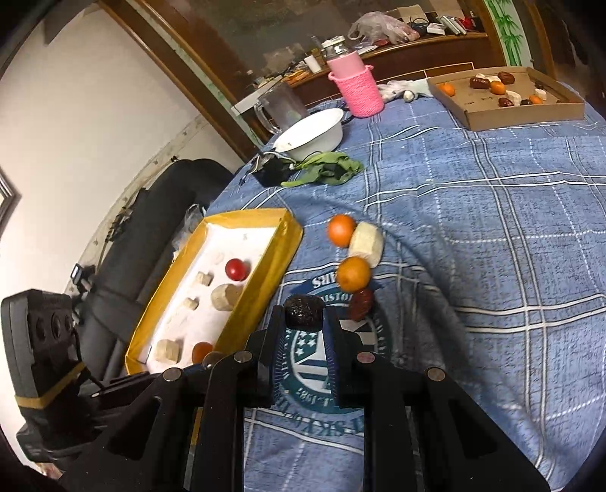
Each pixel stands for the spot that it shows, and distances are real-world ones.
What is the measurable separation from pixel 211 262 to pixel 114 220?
103.7 centimetres

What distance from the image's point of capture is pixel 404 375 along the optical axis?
0.07 metres

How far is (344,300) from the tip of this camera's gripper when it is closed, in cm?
9.3

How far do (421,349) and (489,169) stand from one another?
21.9 centimetres

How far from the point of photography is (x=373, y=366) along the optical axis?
7.4cm

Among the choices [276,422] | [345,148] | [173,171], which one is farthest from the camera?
[173,171]

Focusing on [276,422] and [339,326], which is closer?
[339,326]

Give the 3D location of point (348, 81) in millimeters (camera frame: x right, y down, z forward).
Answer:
(91, -331, 355)

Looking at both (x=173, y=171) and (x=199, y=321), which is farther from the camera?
(x=173, y=171)

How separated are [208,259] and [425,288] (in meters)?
0.35

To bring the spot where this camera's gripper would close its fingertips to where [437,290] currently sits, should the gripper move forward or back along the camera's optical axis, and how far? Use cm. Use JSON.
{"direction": "forward", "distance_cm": 2.1}

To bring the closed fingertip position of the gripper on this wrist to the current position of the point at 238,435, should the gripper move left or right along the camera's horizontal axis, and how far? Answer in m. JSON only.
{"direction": "left", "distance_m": 0.018}

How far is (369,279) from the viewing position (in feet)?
0.66

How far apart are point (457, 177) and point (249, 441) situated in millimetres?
353

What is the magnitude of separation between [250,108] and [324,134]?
2.919 feet

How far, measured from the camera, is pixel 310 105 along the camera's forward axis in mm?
848

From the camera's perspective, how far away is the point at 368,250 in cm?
20.1

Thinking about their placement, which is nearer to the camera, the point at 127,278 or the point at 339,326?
the point at 339,326

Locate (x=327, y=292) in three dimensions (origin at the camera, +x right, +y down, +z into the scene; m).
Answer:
(0.026, 0.040, 0.230)

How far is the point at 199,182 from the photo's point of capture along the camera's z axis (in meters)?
1.13

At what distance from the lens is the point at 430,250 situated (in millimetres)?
172

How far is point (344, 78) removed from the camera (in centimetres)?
35.6

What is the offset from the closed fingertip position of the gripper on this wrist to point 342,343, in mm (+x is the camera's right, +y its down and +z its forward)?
(16, 1, -40)

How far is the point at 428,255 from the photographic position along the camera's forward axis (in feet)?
0.56

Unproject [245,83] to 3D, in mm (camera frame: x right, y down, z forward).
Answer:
(-306, -928, 1000)

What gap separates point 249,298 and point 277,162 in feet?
0.87

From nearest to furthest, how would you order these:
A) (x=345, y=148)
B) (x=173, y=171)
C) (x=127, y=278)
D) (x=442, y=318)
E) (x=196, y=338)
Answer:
(x=442, y=318) → (x=196, y=338) → (x=345, y=148) → (x=127, y=278) → (x=173, y=171)
